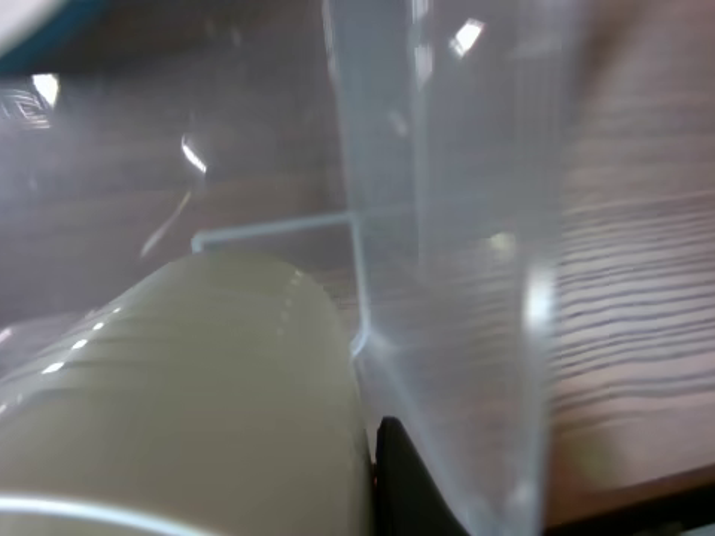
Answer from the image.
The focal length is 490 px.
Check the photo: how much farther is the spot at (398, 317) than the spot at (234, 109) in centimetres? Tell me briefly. My estimate is 5.0 centimeters.
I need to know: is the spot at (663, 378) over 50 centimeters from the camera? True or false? False
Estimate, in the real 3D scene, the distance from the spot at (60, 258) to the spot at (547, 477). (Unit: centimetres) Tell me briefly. roughly 29.4 centimeters
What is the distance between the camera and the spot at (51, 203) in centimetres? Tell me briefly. I'd say 18.9 centimeters.
